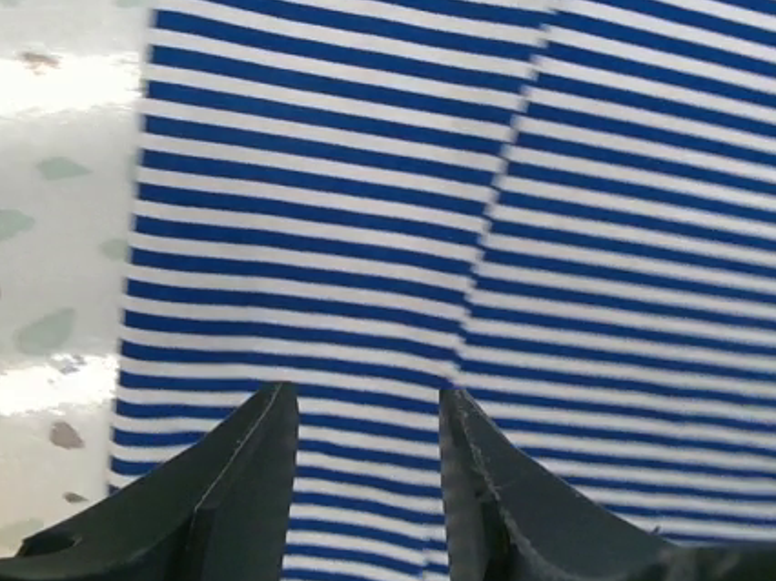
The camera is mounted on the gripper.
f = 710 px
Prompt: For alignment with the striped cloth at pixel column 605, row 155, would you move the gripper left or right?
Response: right

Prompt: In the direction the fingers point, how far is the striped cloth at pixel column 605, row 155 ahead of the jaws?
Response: 10.5 centimeters

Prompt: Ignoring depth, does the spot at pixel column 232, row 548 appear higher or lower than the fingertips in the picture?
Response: lower

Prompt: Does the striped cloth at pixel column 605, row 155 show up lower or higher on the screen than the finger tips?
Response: higher

